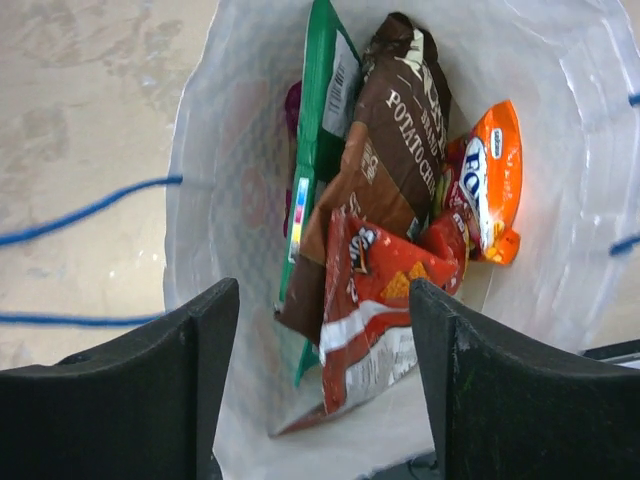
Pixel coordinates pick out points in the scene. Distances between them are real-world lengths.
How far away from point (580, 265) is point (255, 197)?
22.3 centimetres

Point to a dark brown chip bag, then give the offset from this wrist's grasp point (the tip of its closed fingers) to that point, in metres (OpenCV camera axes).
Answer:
(395, 150), offset (0.053, -0.087, 0.147)

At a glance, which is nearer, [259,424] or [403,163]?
[259,424]

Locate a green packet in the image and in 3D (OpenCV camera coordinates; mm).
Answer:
(322, 90), at (-3, -99, 250)

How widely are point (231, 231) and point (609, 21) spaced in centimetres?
24.0

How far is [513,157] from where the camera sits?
30.6cm

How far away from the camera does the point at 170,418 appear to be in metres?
0.084

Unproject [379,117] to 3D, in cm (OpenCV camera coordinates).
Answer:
(3.6, -8.8, 27.0)

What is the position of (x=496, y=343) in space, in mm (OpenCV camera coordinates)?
(37, 21, 85)

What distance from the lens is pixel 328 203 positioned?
24.3 cm

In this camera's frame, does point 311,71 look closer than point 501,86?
Yes

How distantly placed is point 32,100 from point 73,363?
0.657 meters

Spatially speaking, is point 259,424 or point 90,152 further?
point 90,152

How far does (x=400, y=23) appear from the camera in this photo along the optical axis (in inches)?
11.20

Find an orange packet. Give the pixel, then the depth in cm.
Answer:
(492, 175), 31.7 cm

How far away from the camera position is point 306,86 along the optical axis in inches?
9.80

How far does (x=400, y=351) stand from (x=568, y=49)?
24.9cm

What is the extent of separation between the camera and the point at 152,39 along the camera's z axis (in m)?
0.519

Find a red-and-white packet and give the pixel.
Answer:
[372, 320]

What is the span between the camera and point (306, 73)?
24.8 centimetres

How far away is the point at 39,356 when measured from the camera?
558mm
